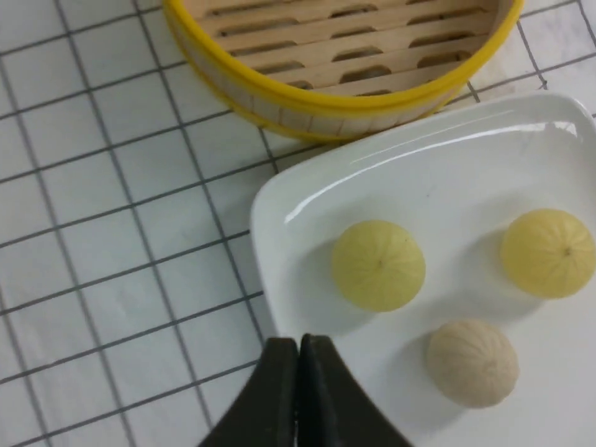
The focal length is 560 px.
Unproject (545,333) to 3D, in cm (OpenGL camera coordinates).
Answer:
(16.4, -7.3, -38.0)

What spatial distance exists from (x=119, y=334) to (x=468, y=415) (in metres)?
0.232

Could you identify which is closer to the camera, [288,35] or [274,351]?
[274,351]

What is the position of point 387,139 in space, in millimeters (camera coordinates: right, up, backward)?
(58, 55, -373)

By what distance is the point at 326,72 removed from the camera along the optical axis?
14.50 inches

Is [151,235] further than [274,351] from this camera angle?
Yes

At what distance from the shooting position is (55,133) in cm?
37.8

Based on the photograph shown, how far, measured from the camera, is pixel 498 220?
390mm

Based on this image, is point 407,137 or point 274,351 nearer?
point 274,351

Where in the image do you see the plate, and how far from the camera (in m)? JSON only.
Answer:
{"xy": [265, 249], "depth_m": 0.365}

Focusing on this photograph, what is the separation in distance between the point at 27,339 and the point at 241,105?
206mm

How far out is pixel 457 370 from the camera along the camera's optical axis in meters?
0.340

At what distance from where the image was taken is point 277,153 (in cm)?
38.7

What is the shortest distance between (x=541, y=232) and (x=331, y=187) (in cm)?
13.2

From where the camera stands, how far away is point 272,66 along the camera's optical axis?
369 millimetres

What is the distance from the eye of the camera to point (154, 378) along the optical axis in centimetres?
35.8

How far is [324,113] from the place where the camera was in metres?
0.330

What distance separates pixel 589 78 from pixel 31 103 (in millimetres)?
401
